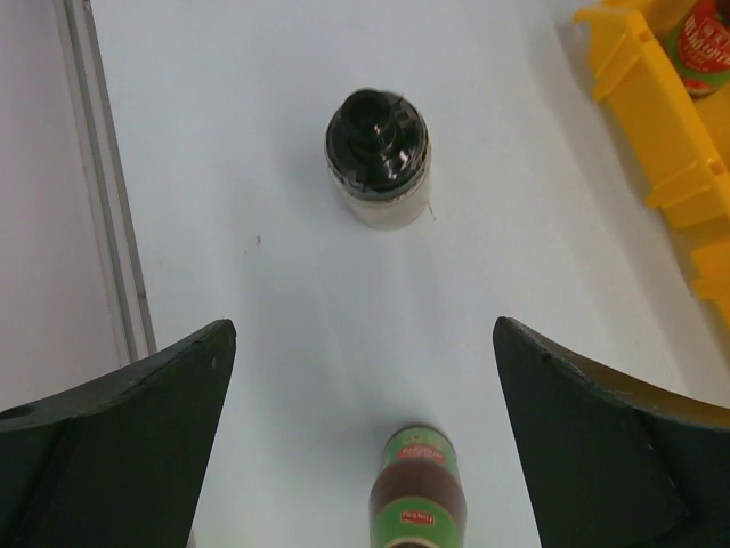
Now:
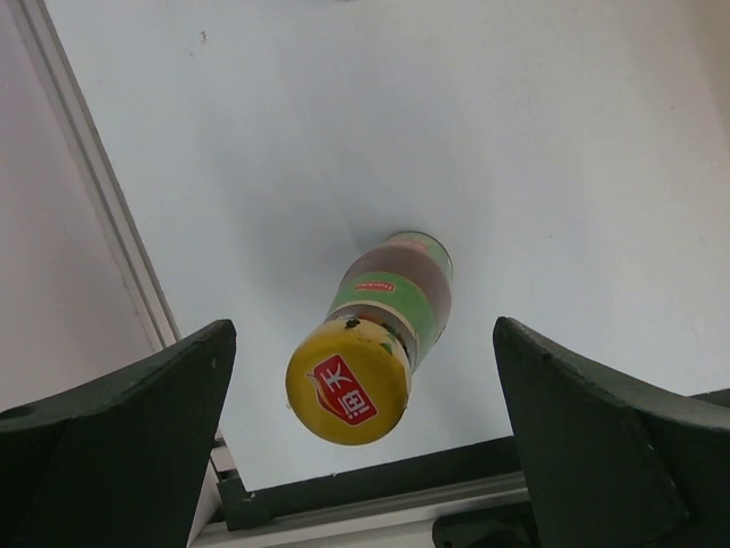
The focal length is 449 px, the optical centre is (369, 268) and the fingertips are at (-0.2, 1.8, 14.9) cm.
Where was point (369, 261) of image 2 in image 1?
[402, 479]
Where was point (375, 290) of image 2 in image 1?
[420, 523]
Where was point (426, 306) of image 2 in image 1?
[456, 533]
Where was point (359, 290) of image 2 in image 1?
[406, 522]
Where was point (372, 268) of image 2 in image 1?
[408, 491]
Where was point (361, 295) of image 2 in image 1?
[408, 528]
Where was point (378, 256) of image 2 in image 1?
[408, 473]
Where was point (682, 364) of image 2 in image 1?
out of view
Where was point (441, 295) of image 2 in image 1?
[462, 511]
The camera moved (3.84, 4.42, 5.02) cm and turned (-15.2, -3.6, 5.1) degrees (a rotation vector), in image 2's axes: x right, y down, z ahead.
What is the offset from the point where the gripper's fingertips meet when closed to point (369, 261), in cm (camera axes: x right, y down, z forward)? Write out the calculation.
Match in image 1: (402, 479)
Lens distortion: small
Corrected for the turn = (402, 479) rotated by (15.2, 3.6, -5.1) degrees = (439, 343)
Parallax in y = 343 - 261 = 82 px
Pixels from centre = 343 - 268 = 75 px
Depth = (focal length * move down - pixels from centre * move ahead) / parallax = (449 * 4.42 - 75 * 5.02) / 82 = (1984.58 - 376.5) / 82 = 1608.08 / 82 = 19.6 cm
Right of the camera = (x - centre x) * depth / focal length = (369 - 369) * 19.6 / 449 = 0.0 cm
Down from the camera = (y - centre y) * depth / focal length = (261 - 268) * 19.6 / 449 = -0.3 cm
From the fingertips = (right, down, depth) - fingertips = (0.0, -0.3, 19.6) - (-0.2, 1.8, 14.9) = (0.2, -2.1, 4.7) cm
Between the fingers? no
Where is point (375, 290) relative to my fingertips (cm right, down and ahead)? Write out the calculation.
Match in image 1: (420, 523)
Lens distortion: small
Corrected for the turn = (420, 523) rotated by (15.2, 3.6, -5.1) degrees = (458, 379)
Parallax in y = 379 - 290 = 89 px
Pixels from centre = 379 - 268 = 111 px
Depth = (focal length * move down - pixels from centre * move ahead) / parallax = (449 * 4.42 - 111 * 5.02) / 89 = (1984.58 - 557.22) / 89 = 1427.36 / 89 = 16.0 cm
Right of the camera = (x - centre x) * depth / focal length = (375 - 369) * 16.0 / 449 = 0.2 cm
Down from the camera = (y - centre y) * depth / focal length = (290 - 268) * 16.0 / 449 = 0.8 cm
From the fingertips = (right, down, depth) - fingertips = (0.2, 0.8, 16.0) - (-0.2, 1.8, 14.9) = (0.4, -1.0, 1.1) cm
Between the fingers? maybe
